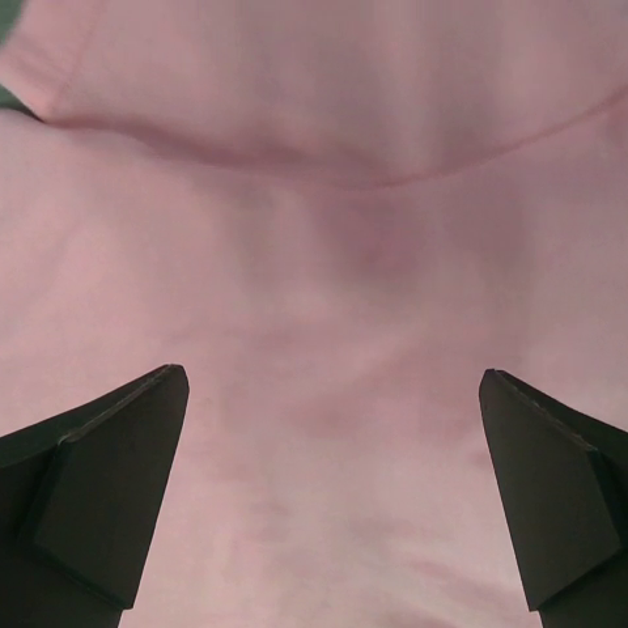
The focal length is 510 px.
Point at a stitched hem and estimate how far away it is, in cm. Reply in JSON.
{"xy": [37, 64], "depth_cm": 19.5}
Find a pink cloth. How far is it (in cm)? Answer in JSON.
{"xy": [342, 208], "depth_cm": 19.6}
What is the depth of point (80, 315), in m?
0.244
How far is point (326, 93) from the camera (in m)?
0.179
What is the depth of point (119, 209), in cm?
21.5
